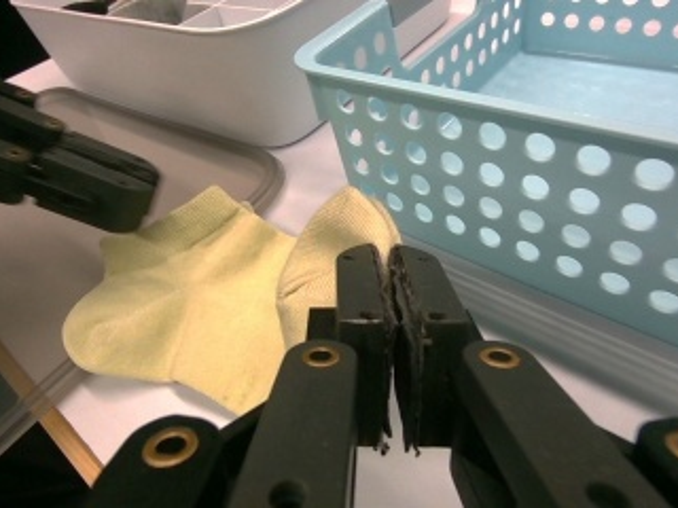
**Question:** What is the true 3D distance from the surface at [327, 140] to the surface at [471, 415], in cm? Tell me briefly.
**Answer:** Straight-line distance, the surface at [327, 140] to the surface at [471, 415]: 24.2 cm.

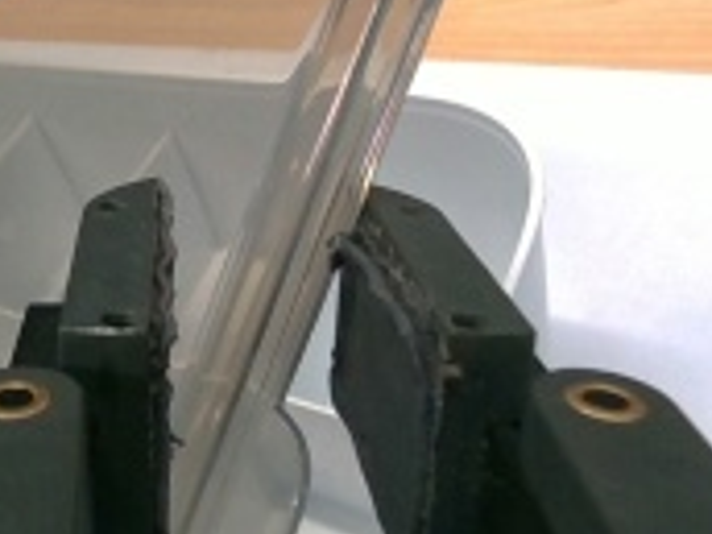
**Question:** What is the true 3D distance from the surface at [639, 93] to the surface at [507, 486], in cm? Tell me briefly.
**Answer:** Straight-line distance, the surface at [639, 93] to the surface at [507, 486]: 26.3 cm.

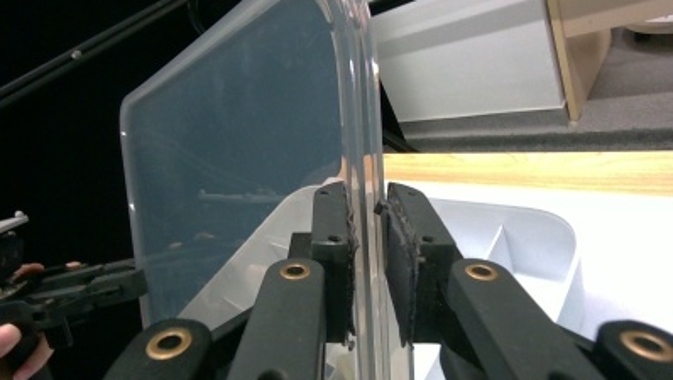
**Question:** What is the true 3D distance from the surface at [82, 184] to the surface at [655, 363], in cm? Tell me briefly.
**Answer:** Straight-line distance, the surface at [82, 184] to the surface at [655, 363]: 125.4 cm.

